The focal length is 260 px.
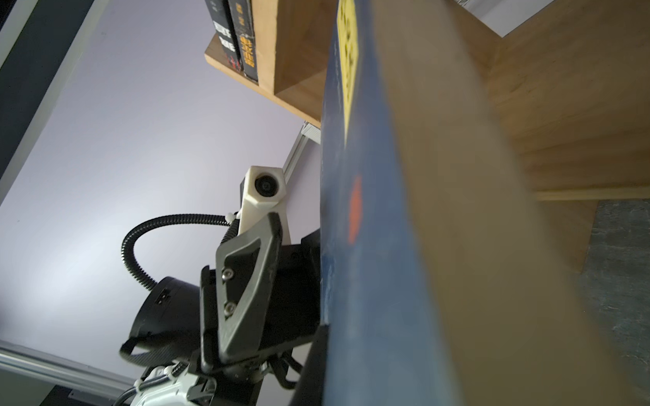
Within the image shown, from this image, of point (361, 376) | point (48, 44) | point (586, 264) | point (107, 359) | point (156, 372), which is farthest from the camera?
point (48, 44)

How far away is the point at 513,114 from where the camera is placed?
0.227 m

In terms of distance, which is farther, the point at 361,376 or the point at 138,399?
the point at 138,399

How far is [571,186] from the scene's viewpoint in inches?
6.14

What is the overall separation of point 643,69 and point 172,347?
0.376 m

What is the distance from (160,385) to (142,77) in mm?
653

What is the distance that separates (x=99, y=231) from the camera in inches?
27.16

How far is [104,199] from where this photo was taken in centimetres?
68.6

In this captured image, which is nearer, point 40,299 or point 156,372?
point 156,372

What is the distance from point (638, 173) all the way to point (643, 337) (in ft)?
0.772

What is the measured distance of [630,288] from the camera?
0.263 metres

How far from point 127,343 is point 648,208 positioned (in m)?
0.535

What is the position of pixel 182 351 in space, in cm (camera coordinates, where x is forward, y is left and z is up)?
(22.9, 11.5, -11.4)

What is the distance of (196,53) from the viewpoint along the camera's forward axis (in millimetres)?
688

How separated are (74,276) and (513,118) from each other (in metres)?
0.939

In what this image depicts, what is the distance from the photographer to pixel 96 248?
27.24 inches

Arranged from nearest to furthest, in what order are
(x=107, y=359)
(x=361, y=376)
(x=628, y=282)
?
(x=361, y=376), (x=628, y=282), (x=107, y=359)

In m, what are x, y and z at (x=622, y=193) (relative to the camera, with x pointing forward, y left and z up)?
(0.134, -0.167, 0.005)

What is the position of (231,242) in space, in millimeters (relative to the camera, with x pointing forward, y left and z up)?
(178, 61, -24)

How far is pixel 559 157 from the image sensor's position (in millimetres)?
171

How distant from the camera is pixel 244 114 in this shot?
0.717 m

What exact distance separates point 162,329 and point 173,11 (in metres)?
0.757

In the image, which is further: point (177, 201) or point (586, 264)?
point (177, 201)
